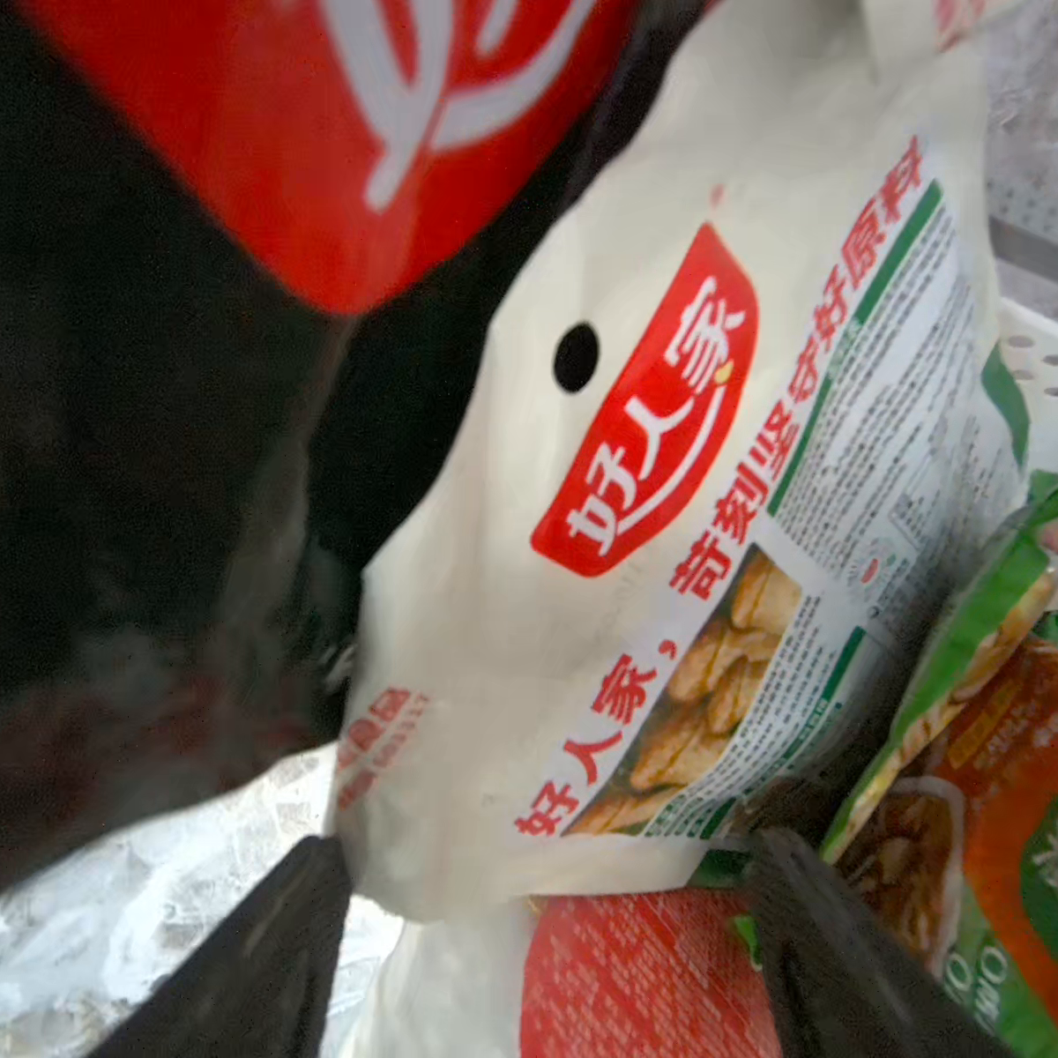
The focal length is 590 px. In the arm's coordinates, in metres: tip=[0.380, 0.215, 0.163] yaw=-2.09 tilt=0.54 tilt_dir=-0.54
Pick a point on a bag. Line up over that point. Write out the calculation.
Bag: pixel (732, 479)
Going straight down, the gripper lands at: (549, 691)
Error right in the image ≈ 0.031 m
Error up in the image ≈ 0.059 m
Image right, in the arm's axes = (cos(yaw), sin(yaw)) = (cos(-2.09), sin(-2.09)) = (-0.496, -0.868)
Image up, in the arm's axes = (-sin(yaw), cos(yaw)) = (0.868, -0.496)
Move = error right · image right + error up · image up = 0.031 · (-0.496, -0.868) + 0.059 · (0.868, -0.496) = (0.036, -0.056) m
New position = tip + move = (0.380, 0.215) + (0.036, -0.056) = (0.416, 0.159) m
Length of the move = √(0.036² + (-0.056)²) = 0.067 m
Already lined up (within 0.02 m)? 0.067 ≥ 0.02, so no
